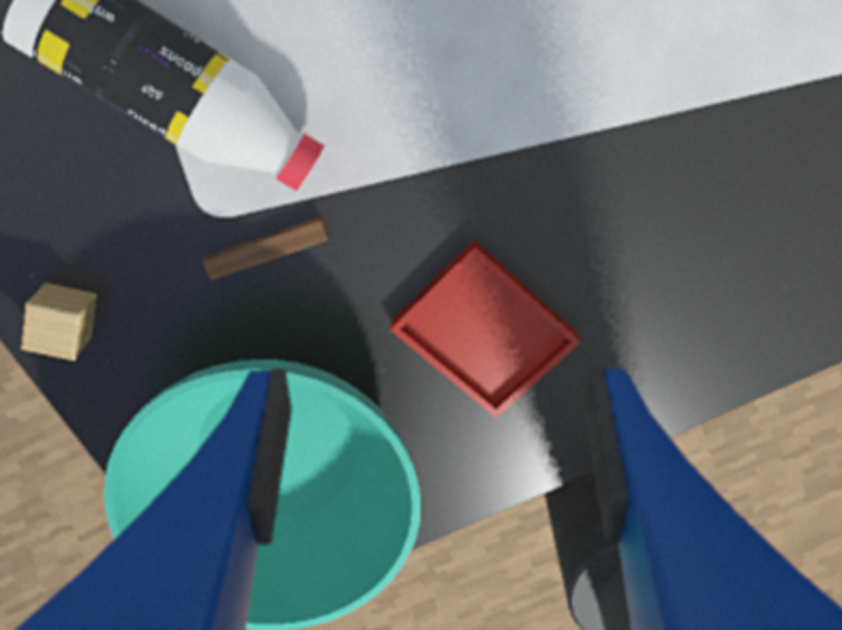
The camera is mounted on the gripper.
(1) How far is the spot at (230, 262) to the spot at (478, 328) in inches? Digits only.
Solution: 6.1
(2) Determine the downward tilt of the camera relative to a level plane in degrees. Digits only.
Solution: 65
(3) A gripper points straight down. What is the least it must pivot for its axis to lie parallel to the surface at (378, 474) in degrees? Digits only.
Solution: 42
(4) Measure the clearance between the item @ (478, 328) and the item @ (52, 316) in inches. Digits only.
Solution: 7.0
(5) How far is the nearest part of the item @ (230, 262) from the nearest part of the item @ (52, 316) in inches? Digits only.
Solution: 2.8
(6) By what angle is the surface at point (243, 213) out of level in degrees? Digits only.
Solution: 1
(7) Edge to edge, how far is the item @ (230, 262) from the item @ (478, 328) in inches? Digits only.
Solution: 2.5
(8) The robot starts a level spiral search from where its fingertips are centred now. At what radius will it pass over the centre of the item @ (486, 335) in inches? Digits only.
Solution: 7.5
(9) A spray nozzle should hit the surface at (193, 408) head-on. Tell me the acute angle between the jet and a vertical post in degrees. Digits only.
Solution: 47
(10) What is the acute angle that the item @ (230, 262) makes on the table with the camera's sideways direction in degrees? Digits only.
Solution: 20
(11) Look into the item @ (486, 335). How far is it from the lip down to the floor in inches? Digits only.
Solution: 0.3
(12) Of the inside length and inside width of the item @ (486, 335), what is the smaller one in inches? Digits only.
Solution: 2.6
